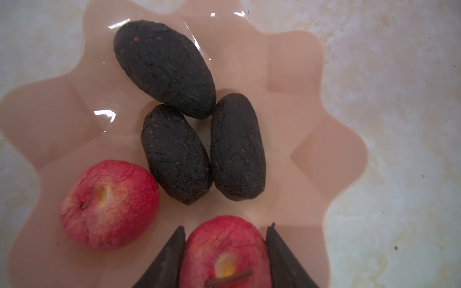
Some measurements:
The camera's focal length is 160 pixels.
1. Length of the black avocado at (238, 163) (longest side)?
About 89 millimeters
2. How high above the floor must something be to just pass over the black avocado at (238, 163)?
About 55 millimeters
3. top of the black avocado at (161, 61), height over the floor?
About 78 millimeters
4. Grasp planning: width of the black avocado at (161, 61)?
About 52 millimeters
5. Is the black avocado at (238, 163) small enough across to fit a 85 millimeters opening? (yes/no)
Yes
